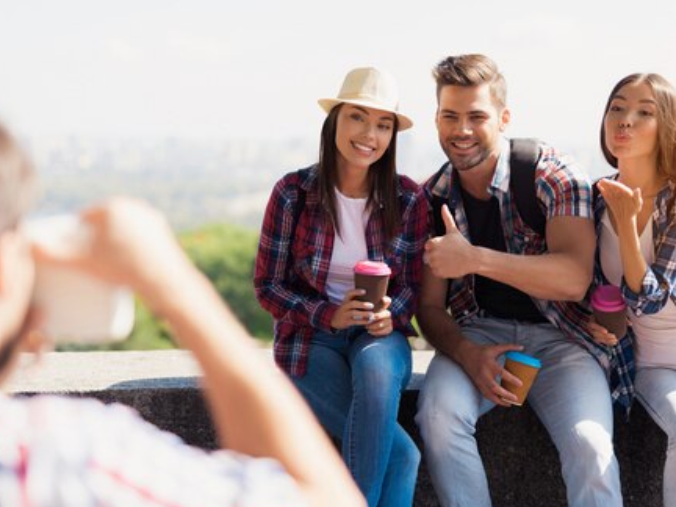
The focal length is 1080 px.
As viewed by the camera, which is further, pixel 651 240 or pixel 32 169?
pixel 651 240

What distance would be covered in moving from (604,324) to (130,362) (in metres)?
2.06

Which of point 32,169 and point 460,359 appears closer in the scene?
point 32,169

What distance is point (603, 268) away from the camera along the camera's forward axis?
3.87m

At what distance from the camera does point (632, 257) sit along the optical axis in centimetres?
360

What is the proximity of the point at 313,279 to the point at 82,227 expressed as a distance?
279 centimetres

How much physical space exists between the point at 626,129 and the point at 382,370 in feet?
4.00

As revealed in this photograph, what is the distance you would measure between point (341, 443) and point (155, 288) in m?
2.88

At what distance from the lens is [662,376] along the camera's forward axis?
12.3 ft

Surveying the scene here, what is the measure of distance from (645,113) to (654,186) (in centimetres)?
26

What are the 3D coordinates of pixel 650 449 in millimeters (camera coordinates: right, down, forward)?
(1174, 738, 4054)

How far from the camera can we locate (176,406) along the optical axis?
4.13 m

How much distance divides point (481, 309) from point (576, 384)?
20.8 inches

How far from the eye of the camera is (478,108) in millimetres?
3968

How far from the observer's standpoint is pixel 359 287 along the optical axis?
364cm

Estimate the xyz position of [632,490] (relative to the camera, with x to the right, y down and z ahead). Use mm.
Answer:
(1129, 907, 4125)

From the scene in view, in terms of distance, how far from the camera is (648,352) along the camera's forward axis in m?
3.82

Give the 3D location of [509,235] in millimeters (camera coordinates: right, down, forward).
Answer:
(632, -66, 3979)

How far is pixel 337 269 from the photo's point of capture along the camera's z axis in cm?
393

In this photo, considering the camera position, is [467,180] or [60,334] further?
[467,180]

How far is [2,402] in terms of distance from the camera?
43.2 inches
